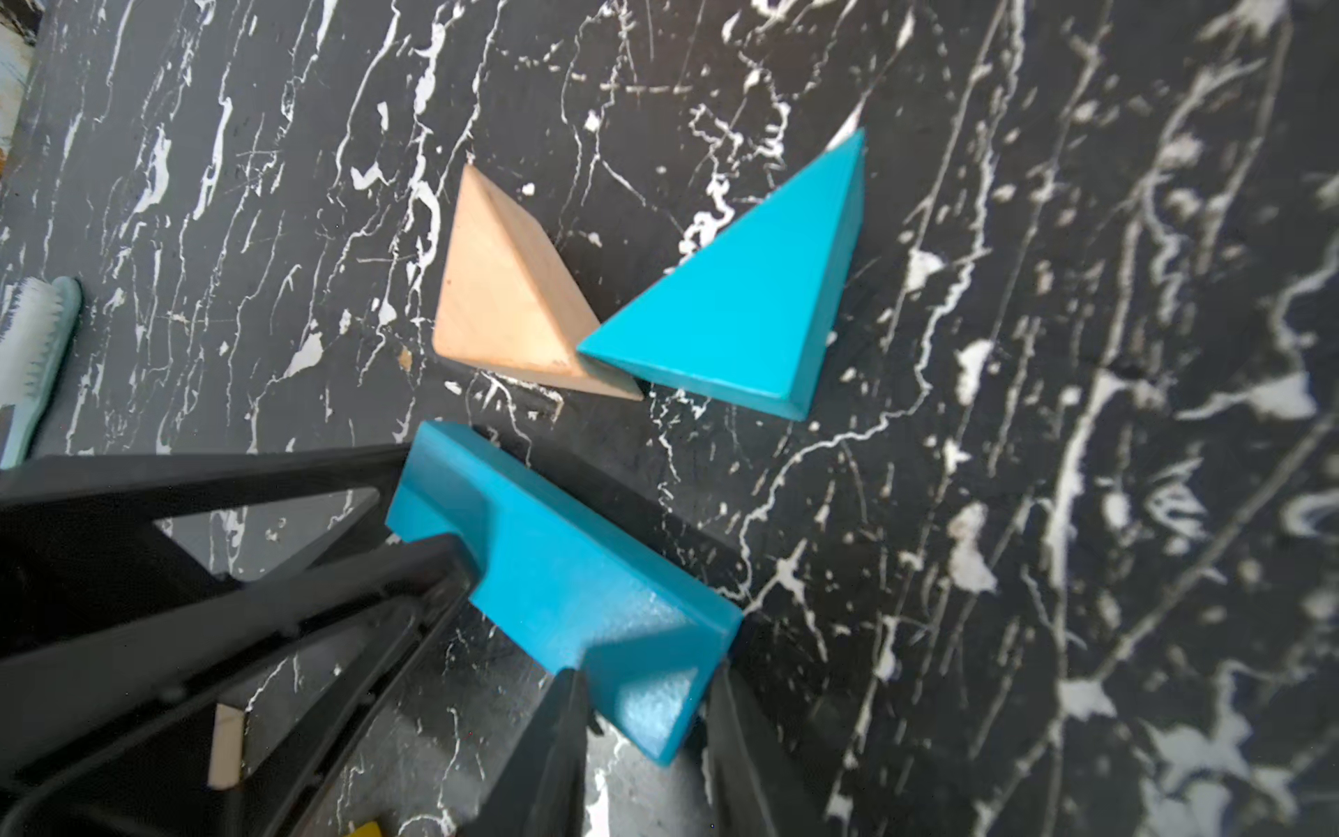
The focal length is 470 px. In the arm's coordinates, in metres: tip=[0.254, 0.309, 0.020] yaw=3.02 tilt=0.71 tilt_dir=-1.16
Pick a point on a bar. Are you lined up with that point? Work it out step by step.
Bar: at (549, 559)
Spot straight below the gripper: (652, 691)
Gap right in the picture ≈ -0.018 m
Gap up in the picture ≈ 0.024 m
Picture right, in the arm's axes = (cos(yaw), sin(yaw)) = (cos(3.02), sin(3.02)) = (-0.993, 0.121)
Picture up, in the arm's axes = (-sin(yaw), cos(yaw)) = (-0.121, -0.993)
Move = gap right × picture right + gap up × picture up = -0.018 × (-0.993, 0.121) + 0.024 × (-0.121, -0.993) = (0.015, -0.026) m
New position = tip + move = (0.254, 0.309) + (0.015, -0.026) = (0.269, 0.283) m
Length of the move = √(0.015² + (-0.026)²) = 0.030 m
Lined up (within 0.02 m)? 0.030 ≥ 0.02, so no
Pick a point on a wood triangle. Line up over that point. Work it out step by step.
Wood triangle: at (508, 290)
Spot straight below the gripper: (652, 691)
Gap right in the picture ≈ -0.023 m
Gap up in the picture ≈ 0.075 m
Picture right, in the arm's axes = (cos(yaw), sin(yaw)) = (cos(3.02), sin(3.02)) = (-0.993, 0.121)
Picture up, in the arm's axes = (-sin(yaw), cos(yaw)) = (-0.121, -0.993)
Move = gap right × picture right + gap up × picture up = -0.023 × (-0.993, 0.121) + 0.075 × (-0.121, -0.993) = (0.014, -0.077) m
New position = tip + move = (0.254, 0.309) + (0.014, -0.077) = (0.268, 0.232) m
Length of the move = √(0.014² + (-0.077)²) = 0.078 m
Lined up before the move (within 0.02 m)? 0.078 ≥ 0.02, so no
